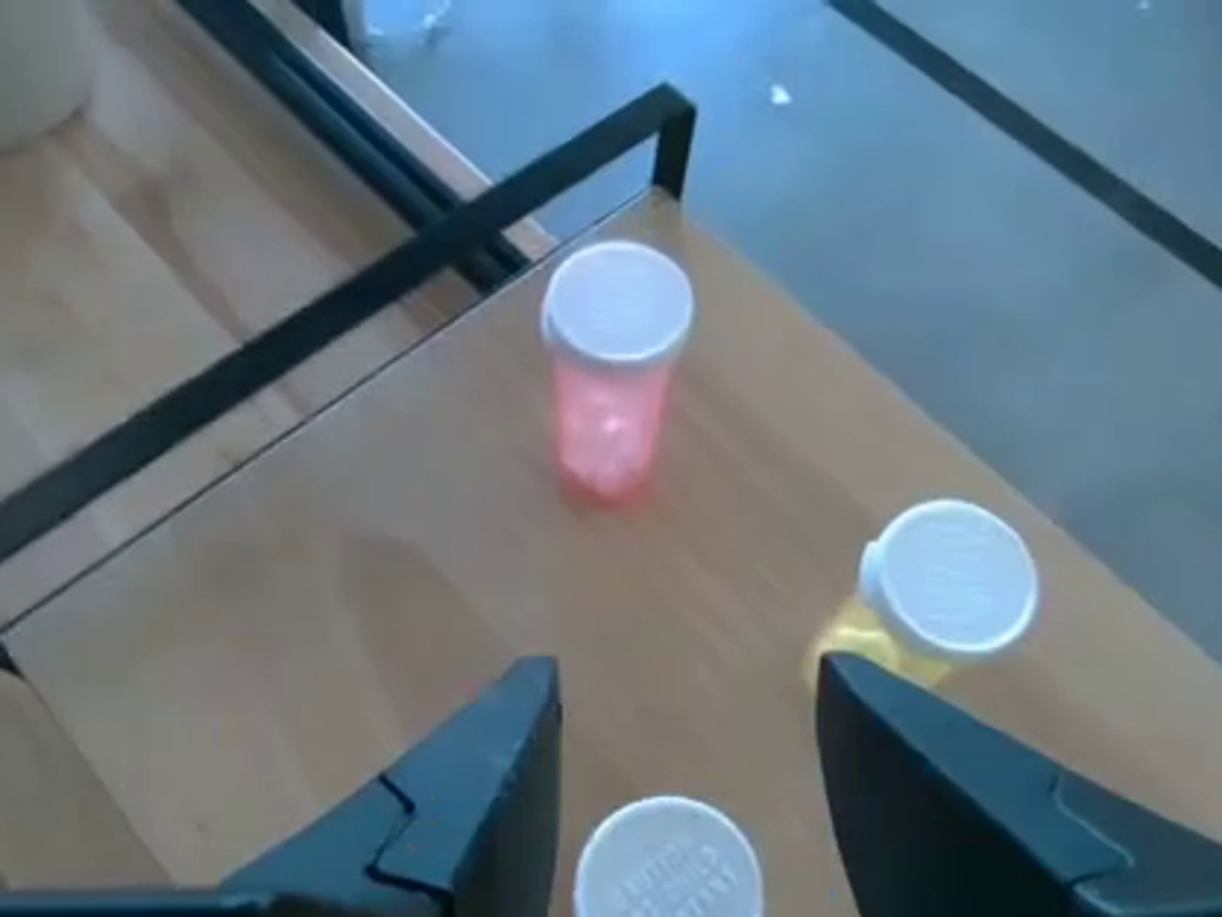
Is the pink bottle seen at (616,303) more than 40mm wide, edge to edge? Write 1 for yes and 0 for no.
0
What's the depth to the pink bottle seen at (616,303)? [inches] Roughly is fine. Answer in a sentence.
Measured from the camera, the pink bottle seen at (616,303) is 7in away.
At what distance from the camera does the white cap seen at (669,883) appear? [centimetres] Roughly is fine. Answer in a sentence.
The white cap seen at (669,883) has a depth from the camera of 13cm.
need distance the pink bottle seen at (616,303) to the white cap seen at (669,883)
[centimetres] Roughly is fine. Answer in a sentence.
The pink bottle seen at (616,303) and the white cap seen at (669,883) sit about 10cm from each other.
